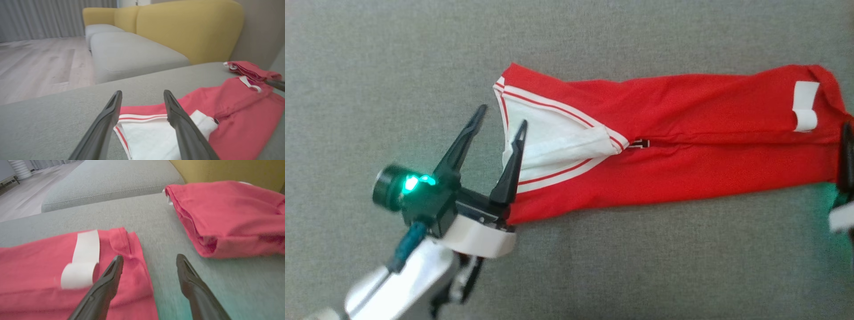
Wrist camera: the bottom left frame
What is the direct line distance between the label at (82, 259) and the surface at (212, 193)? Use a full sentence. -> The 3D distance between the label at (82, 259) and the surface at (212, 193) comes to 16.8cm.
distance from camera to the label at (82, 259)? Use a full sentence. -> Measured from the camera, the label at (82, 259) is 12.9cm away.
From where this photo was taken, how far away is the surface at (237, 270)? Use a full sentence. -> The surface at (237, 270) has a depth from the camera of 12.6cm.
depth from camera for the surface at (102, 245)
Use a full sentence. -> The surface at (102, 245) sits 13.9cm from the camera.
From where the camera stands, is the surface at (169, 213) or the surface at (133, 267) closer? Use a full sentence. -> Between the surface at (169, 213) and the surface at (133, 267), the one more in the foreground is the surface at (133, 267).
